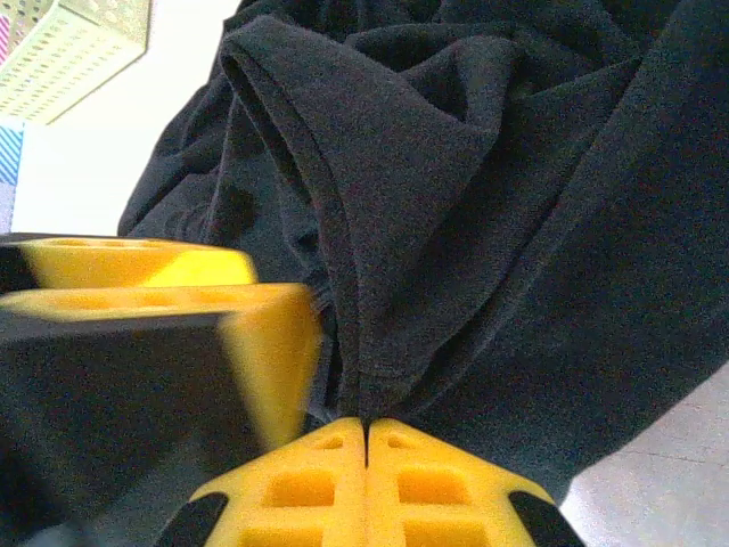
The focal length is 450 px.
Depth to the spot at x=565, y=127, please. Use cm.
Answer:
15.0 centimeters
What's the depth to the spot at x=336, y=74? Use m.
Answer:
0.109 meters
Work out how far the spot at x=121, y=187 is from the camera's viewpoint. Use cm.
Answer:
44.6 centimeters
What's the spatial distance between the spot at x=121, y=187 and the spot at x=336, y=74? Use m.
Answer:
0.412 meters
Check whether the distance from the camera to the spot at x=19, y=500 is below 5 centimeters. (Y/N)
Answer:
N
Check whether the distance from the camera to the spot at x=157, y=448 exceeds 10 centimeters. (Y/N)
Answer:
N
